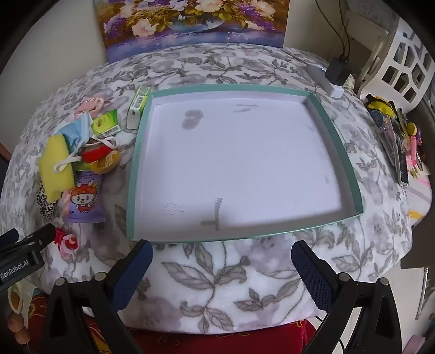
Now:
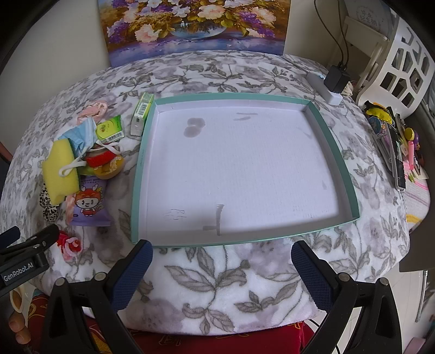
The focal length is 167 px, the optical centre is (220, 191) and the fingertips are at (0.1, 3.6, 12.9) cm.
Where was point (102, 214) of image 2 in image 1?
[98, 210]
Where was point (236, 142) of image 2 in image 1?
[235, 134]
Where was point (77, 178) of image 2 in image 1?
[72, 174]
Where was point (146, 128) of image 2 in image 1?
[143, 121]
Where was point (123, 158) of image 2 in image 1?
[119, 152]
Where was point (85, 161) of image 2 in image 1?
[80, 157]
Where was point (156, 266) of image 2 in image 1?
[152, 263]
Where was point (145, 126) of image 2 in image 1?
[141, 119]
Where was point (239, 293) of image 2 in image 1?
[239, 291]
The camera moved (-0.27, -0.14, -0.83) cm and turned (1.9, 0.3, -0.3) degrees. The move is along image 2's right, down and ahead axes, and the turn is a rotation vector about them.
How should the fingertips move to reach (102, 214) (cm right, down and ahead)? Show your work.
In image 1: (98, 210)
Lens distortion: too large to triangulate
Depth ≈ 17.0 cm
Right of the camera ≈ -14.8 cm
Down from the camera ≈ 2.8 cm
Offset = (right, down, depth) - fingertips = (-14.8, 2.8, 17.0) - (0.1, 3.6, 12.9) = (-14.9, -0.8, 4.1) cm
Between the fingers? no
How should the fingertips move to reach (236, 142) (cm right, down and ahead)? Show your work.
In image 1: (235, 134)
Lens distortion: small
Without the rotation = (235, 134) rotated by (-1.9, -0.3, 0.3) degrees = (234, 140)
Parallax in x = 234 - 236 = -2 px, too small to triangulate
Depth ≈ 23.8 cm
Right of the camera ≈ 2.3 cm
Down from the camera ≈ -7.3 cm
Offset = (right, down, depth) - fingertips = (2.3, -7.3, 23.8) - (0.1, 3.6, 12.9) = (2.2, -10.9, 10.9) cm
Between the fingers? no
